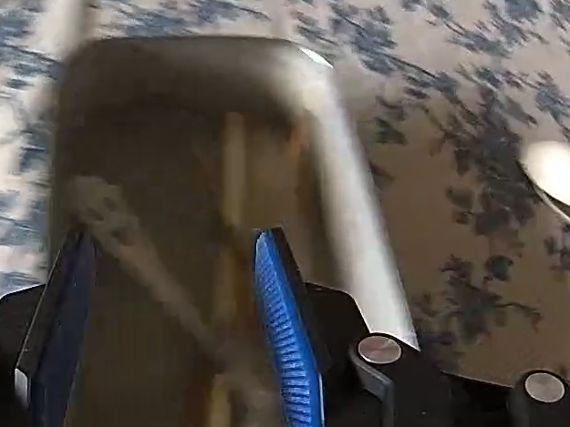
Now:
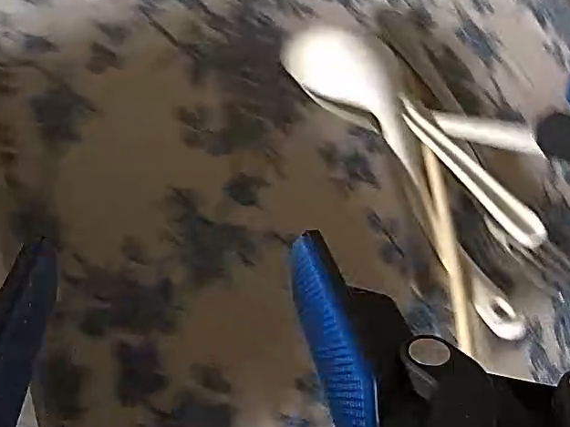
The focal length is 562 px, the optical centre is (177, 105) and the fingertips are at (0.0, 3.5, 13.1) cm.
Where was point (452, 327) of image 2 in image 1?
out of view
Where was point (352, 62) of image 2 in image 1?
out of view
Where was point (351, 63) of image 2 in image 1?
out of view
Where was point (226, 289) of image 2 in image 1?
[487, 343]
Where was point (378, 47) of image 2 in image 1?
out of view
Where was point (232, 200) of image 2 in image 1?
[489, 273]
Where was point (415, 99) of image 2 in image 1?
out of view
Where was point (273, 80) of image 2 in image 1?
[510, 176]
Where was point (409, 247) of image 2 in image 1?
out of view
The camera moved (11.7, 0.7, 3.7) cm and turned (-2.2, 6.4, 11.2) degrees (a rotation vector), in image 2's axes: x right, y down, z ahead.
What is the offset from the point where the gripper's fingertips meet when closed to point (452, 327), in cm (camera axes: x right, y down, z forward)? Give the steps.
Same point in image 1: out of view, so can't triangulate
Depth by eye ≈ 18.2 cm
Right of the camera ≈ 10.4 cm
Down from the camera ≈ 8.4 cm
From the fingertips = (right, down, depth) - fingertips = (10.4, 8.4, 18.2) - (0.0, 3.5, 13.1) = (10.4, 4.9, 5.1) cm
Between the fingers? no
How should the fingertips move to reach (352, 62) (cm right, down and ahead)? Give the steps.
Same point in image 1: out of view, so can't triangulate
Depth by eye ≈ 22.9 cm
Right of the camera ≈ 7.4 cm
Down from the camera ≈ -1.8 cm
From the fingertips = (right, down, depth) - fingertips = (7.4, -1.8, 22.9) - (0.0, 3.5, 13.1) = (7.4, -5.3, 9.8) cm
Between the fingers? no
